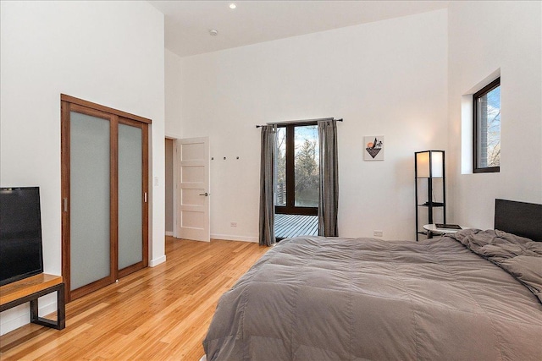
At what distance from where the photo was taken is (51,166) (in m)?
2.47

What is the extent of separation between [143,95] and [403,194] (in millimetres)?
4200

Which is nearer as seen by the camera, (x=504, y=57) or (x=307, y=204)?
(x=504, y=57)

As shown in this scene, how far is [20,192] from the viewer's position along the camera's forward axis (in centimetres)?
212

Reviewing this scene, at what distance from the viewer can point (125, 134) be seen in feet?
11.1

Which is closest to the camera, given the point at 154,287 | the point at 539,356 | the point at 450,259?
the point at 539,356

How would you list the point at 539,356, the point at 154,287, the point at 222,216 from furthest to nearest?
the point at 222,216
the point at 154,287
the point at 539,356

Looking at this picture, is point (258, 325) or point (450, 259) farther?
point (450, 259)

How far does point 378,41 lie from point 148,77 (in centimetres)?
370

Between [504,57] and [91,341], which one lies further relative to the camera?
[504,57]

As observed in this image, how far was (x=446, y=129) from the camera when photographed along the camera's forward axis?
416 centimetres

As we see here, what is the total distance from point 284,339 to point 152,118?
343 cm

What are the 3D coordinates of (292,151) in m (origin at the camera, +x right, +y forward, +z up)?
(0.40, 4.97, 0.54)

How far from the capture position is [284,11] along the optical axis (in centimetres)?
407

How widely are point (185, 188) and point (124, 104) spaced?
2370 millimetres

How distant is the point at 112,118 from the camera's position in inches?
124

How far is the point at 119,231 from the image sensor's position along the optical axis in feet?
10.8

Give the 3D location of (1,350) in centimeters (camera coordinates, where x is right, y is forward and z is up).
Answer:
(-194, 191, -123)

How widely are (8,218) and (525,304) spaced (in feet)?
10.8

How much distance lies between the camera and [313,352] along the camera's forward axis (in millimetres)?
1287

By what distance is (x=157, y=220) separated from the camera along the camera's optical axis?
12.7ft

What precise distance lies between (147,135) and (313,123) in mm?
2748

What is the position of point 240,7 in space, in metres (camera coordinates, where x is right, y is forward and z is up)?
(-0.46, 3.94, 2.58)
